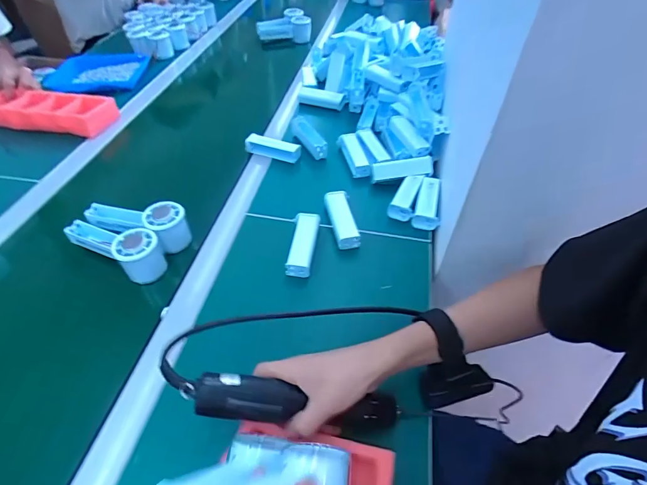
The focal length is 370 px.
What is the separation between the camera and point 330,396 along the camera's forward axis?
0.334 metres

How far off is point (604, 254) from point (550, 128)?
25.8 centimetres

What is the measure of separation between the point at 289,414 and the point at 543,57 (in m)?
0.450

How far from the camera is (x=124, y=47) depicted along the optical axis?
3.862 ft

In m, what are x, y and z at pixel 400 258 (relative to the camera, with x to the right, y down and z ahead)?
(0.121, 0.025, 0.582)

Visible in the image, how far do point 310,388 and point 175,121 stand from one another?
1.485 metres

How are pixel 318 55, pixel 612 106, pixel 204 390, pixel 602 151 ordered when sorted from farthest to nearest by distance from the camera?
pixel 318 55
pixel 602 151
pixel 612 106
pixel 204 390

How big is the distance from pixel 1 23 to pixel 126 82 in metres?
0.408

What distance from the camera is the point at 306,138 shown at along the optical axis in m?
0.726

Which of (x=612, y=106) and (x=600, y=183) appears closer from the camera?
(x=612, y=106)

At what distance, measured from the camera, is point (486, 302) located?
1.256ft

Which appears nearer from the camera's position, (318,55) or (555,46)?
(555,46)

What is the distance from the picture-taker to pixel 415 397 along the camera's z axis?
389mm

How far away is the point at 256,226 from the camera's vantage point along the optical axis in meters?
0.598

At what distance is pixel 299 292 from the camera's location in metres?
0.599

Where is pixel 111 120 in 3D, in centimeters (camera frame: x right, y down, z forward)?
(-46.6, -26.8, 81.0)

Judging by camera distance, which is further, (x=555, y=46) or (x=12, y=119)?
(x=12, y=119)

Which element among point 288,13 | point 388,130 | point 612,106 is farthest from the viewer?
point 288,13

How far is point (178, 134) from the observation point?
1.545 meters

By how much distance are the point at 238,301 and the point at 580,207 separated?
57.2cm

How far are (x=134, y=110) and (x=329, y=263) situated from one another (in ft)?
2.117

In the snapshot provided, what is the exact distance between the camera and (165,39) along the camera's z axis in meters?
1.075

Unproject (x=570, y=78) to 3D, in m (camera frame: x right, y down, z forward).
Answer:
(0.288, -0.192, 0.431)
